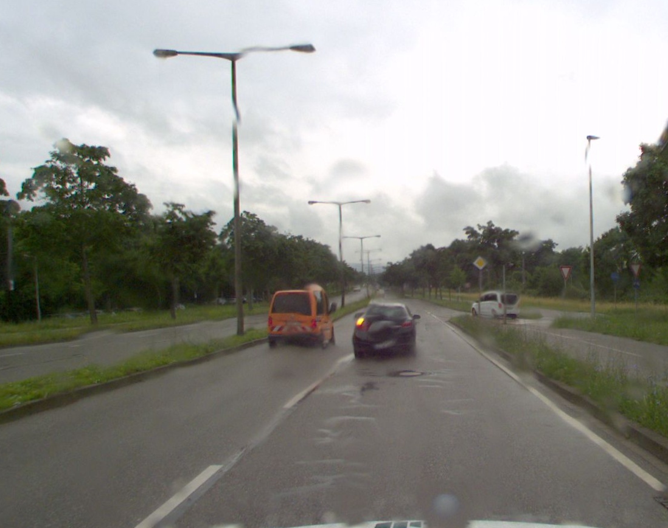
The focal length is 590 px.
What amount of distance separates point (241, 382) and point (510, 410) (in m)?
5.30

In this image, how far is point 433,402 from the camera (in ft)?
27.5

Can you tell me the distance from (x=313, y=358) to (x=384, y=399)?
6310mm

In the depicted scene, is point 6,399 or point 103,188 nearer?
point 6,399

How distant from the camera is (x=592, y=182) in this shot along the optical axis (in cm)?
2566

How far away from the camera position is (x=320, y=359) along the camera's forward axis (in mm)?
14563

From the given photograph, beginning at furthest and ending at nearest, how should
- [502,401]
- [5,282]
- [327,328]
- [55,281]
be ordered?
1. [55,281]
2. [5,282]
3. [327,328]
4. [502,401]

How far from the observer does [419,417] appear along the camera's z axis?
7.46m

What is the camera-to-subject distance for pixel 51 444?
6.68 meters

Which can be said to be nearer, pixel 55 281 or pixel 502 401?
pixel 502 401

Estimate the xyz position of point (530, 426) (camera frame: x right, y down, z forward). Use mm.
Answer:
(2343, 1901, 6630)

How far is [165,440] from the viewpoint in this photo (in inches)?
264

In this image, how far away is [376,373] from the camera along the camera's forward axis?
11981mm

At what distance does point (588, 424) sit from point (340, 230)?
1893 inches

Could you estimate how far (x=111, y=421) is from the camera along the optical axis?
7854mm

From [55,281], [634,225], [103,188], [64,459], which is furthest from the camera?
[55,281]

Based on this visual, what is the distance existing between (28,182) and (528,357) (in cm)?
3262

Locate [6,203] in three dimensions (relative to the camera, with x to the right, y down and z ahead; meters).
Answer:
(-13.05, -2.33, 26.38)

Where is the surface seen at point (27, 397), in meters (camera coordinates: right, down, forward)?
(-4.15, 1.86, 8.75)

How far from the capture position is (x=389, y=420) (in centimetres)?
723

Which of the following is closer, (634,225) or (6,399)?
(6,399)

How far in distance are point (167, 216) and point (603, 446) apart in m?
45.6

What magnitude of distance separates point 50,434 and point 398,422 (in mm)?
4084
